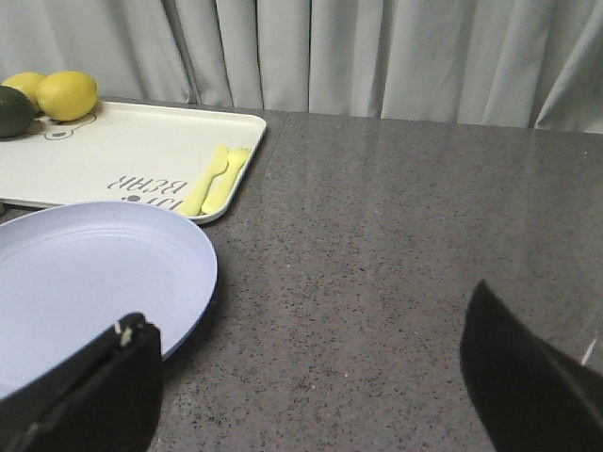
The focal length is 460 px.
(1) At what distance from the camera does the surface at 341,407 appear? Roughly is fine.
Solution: 311 mm
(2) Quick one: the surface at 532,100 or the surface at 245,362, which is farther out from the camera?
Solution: the surface at 532,100
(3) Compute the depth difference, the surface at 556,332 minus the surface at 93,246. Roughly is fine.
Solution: -65 mm
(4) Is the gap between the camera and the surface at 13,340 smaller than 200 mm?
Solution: no
